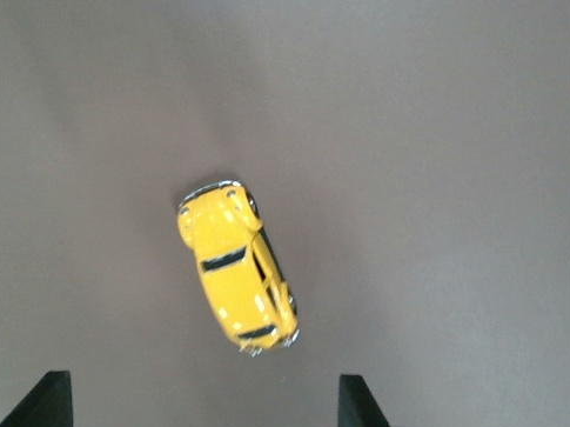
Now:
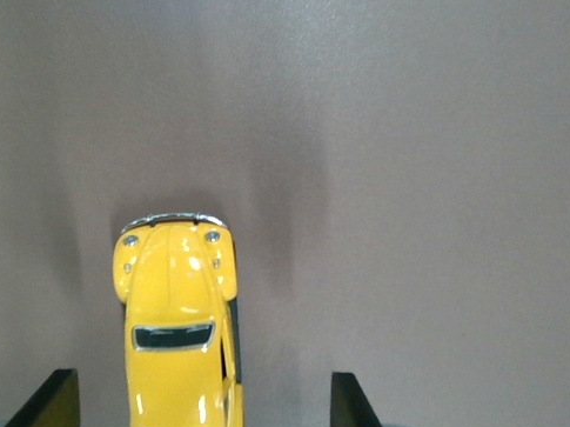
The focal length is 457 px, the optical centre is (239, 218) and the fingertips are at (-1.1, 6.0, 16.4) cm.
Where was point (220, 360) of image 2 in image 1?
[256, 266]
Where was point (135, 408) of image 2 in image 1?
[219, 311]
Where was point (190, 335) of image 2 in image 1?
[234, 256]
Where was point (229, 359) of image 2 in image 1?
[265, 265]
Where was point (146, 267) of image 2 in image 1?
[197, 224]
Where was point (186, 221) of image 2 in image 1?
[215, 189]
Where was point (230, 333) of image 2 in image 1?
[264, 250]
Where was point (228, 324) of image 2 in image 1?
[260, 245]
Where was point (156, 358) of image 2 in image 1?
[217, 274]
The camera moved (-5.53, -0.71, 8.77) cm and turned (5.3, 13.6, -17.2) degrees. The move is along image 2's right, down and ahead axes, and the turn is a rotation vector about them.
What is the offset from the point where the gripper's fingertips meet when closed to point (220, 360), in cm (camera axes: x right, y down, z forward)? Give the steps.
In image 1: (256, 266)
Lens distortion: small
Corrected for the turn = (256, 266) rotated by (-5.3, -13.6, 17.2) degrees = (125, 297)
Shift in x = 125 - 220 = -95 px
Pixels from centre = 125 - 239 = -114 px
Depth = (focal length * move right - pixels from centre * move ahead) / shift = (457 * (-5.53) - (-114) * 8.77) / (-95) = (-2527.21 - (-999.78)) / (-95) = -1527.43 / (-95) = 16.1 cm
Right of the camera = (x - centre x) * depth / focal length = (220 - 239) * 16.1 / 457 = -0.7 cm
Down from the camera = (y - centre y) * depth / focal length = (360 - 218) * 16.1 / 457 = 5.0 cm
From the fingertips = (right, down, depth) - fingertips = (-0.7, 5.0, 16.1) - (-1.1, 6.0, 16.4) = (0.4, -1.0, -0.3) cm
Between the fingers? yes
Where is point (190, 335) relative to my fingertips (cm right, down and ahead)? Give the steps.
In image 1: (234, 256)
Lens distortion: small
Corrected for the turn = (234, 256) rotated by (-5.3, -13.6, 17.2) degrees = (106, 281)
Shift in x = 106 - 190 = -84 px
Pixels from centre = 106 - 239 = -133 px
Depth = (focal length * move right - pixels from centre * move ahead) / shift = (457 * (-5.53) - (-133) * 8.77) / (-84) = (-2527.21 - (-1166.41)) / (-84) = -1360.8 / (-84) = 16.2 cm
Right of the camera = (x - centre x) * depth / focal length = (190 - 239) * 16.2 / 457 = -1.7 cm
Down from the camera = (y - centre y) * depth / focal length = (335 - 218) * 16.2 / 457 = 4.1 cm
From the fingertips = (right, down, depth) - fingertips = (-1.7, 4.1, 16.2) - (-1.1, 6.0, 16.4) = (-0.6, -1.9, -0.2) cm
Between the fingers? no
